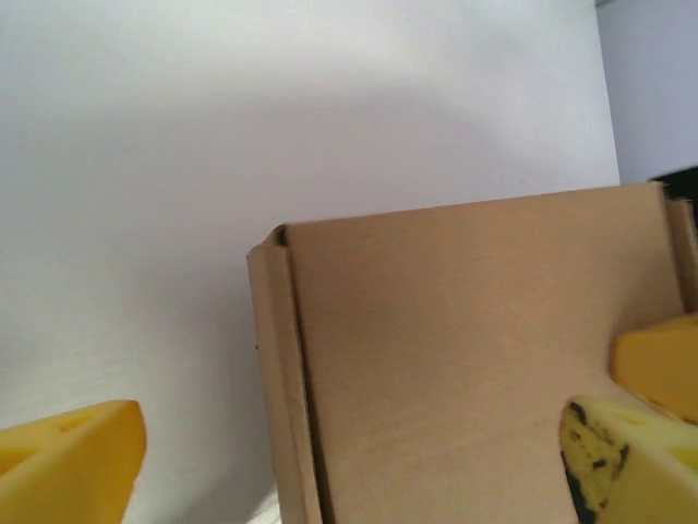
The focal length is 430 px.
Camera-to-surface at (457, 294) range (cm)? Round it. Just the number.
12
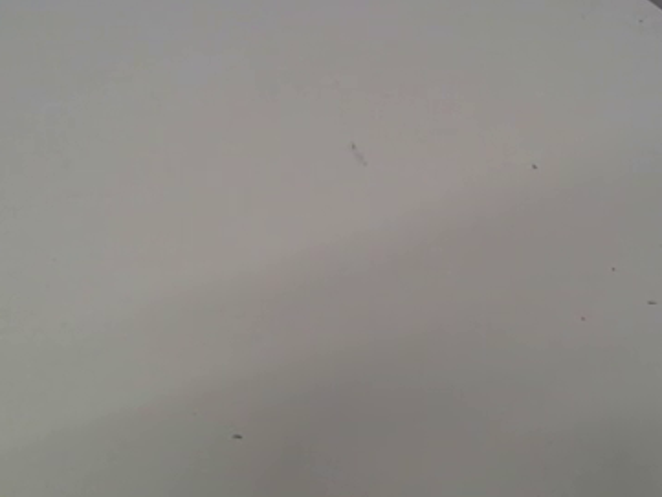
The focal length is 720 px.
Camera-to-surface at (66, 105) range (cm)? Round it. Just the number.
32
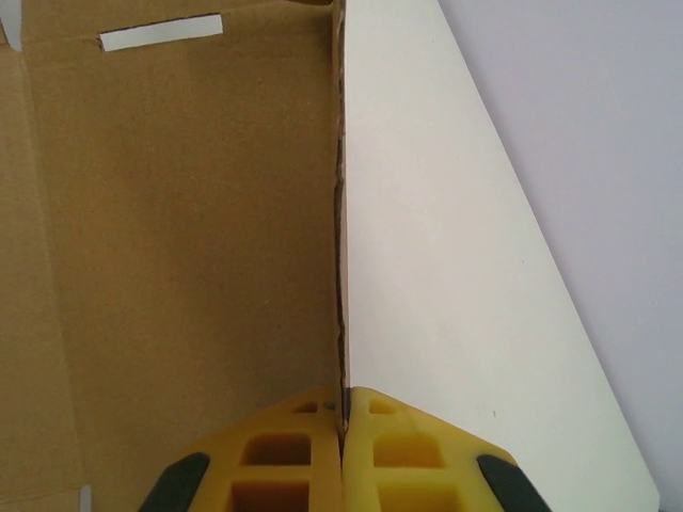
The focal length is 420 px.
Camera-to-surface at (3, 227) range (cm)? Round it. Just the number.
12
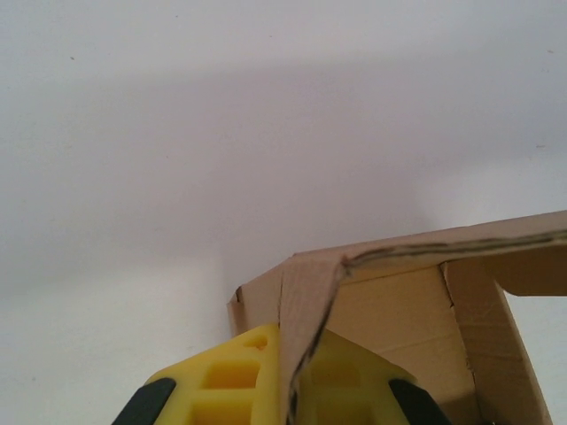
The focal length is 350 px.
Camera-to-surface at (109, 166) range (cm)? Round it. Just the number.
21
